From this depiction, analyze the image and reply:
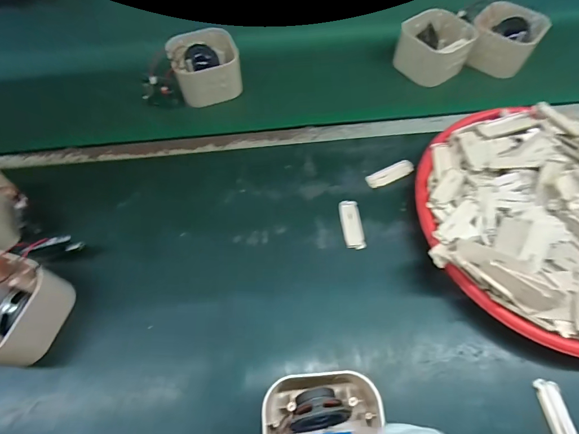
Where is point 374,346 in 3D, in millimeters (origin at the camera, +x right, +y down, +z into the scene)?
(81, 124, 336)

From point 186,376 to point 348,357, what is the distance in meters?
0.154

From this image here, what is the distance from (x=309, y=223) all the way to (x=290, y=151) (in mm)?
103

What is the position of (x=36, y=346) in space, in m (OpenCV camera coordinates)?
(-0.229, 0.118, 0.316)

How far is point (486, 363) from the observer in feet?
1.075

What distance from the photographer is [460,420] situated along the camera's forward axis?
0.307m

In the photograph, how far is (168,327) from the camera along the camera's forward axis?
1.134 ft

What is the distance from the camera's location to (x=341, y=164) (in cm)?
43.5

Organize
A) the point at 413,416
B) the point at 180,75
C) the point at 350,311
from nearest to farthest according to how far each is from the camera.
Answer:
1. the point at 413,416
2. the point at 350,311
3. the point at 180,75

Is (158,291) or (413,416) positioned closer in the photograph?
(413,416)

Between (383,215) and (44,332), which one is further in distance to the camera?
(383,215)

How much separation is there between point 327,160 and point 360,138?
0.185 feet

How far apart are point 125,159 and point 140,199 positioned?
0.071 metres

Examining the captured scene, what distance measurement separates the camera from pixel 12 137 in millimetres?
776

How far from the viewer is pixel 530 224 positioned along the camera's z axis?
31.3 cm

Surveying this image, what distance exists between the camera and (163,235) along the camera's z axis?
15.22 inches

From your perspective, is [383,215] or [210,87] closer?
[383,215]

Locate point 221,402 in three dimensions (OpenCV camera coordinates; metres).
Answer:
(-0.061, 0.166, 0.313)

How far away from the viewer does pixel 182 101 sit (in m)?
0.497

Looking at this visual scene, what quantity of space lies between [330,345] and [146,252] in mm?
215

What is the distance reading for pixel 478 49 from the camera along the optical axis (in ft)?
1.675

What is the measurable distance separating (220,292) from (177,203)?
121 millimetres

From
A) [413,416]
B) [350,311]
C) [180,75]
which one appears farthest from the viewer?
[180,75]
